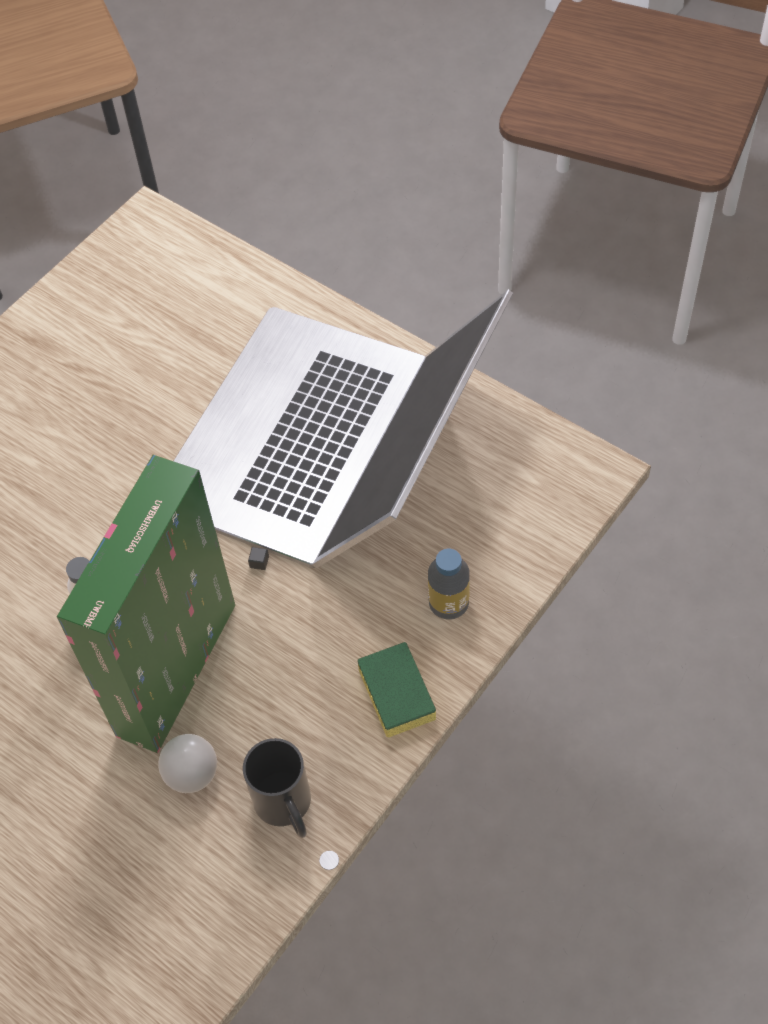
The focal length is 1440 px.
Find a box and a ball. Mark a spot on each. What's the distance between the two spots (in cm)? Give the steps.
Box: at (150, 603), depth ≈ 152.8 cm
Ball: at (187, 763), depth ≈ 162.1 cm
Offset in the image plane ≈ 18.7 cm
Depth offset = 162.1 − 152.8 = 9.3 cm
Straight-line distance = √(offset in the image plane² + depth offset²) = √(18.7² + 9.3²) = 20.9 cm
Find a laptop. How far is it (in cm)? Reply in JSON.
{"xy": [325, 431], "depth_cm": 191.9}
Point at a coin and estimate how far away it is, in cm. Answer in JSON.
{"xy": [329, 860], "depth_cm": 161.8}
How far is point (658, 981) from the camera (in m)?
2.284
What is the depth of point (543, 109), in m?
2.685
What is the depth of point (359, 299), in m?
3.058
